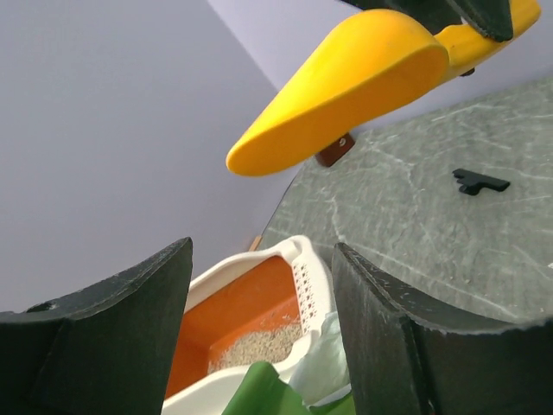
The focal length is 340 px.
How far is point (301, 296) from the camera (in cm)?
51.5
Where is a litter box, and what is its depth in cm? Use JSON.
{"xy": [268, 289], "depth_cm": 67.1}
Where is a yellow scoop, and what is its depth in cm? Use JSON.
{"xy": [378, 60], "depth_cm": 13.3}
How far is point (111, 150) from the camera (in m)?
0.710
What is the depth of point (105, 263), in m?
0.687
